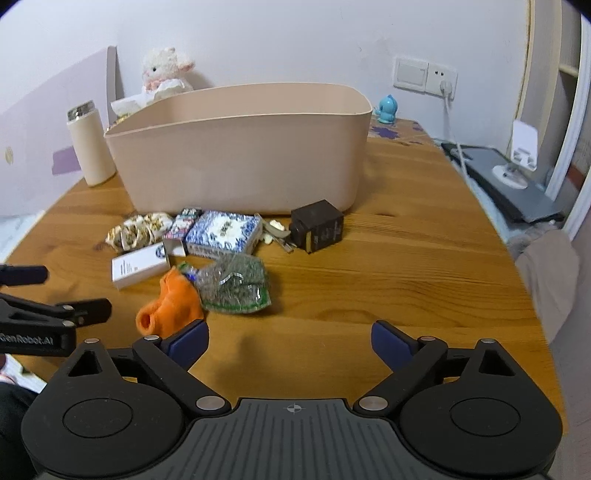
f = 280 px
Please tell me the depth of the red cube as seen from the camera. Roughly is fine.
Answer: Not found
I'd like to know the width of the dark cube. Roughly is fine.
Answer: 2 inches
